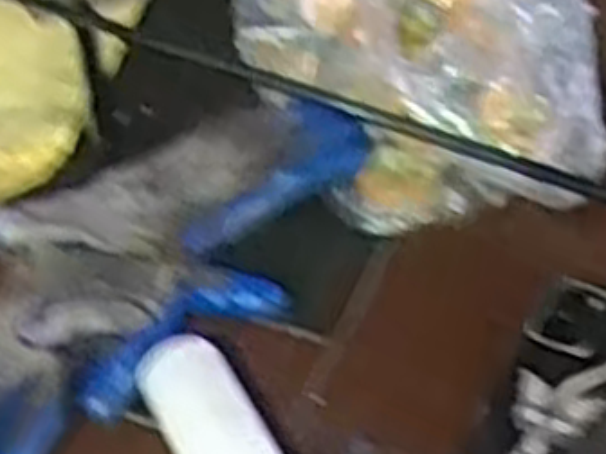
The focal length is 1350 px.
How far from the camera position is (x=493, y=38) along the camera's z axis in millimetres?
779

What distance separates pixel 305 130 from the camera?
2.528 ft

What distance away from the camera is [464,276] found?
714 millimetres

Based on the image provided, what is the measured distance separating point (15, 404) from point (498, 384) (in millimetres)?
231

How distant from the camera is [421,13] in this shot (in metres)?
0.846

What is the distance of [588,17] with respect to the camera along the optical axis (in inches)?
29.11

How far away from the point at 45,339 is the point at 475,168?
0.813 ft

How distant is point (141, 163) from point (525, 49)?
22.6cm

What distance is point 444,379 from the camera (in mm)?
673

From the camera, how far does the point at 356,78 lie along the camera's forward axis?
0.771 meters

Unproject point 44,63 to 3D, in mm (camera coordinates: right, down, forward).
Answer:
(-169, -107, 881)

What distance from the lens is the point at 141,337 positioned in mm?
653

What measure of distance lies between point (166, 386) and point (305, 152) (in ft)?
0.602

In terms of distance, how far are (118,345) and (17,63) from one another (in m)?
0.298

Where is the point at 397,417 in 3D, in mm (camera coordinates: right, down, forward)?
(46, 92, 658)

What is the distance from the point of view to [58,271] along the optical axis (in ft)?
2.276

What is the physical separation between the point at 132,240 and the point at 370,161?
13.9cm

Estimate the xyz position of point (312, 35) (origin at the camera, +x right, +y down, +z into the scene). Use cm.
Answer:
(0.6, -11.5, 80.7)
